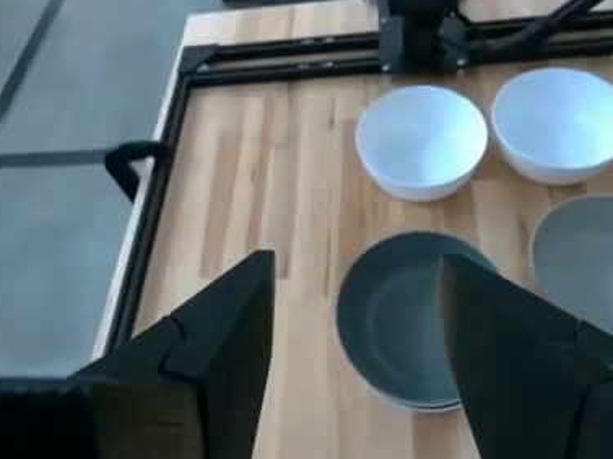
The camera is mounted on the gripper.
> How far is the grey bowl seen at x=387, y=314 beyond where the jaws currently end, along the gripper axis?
0.359 m
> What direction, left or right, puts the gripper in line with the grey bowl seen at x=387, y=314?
right
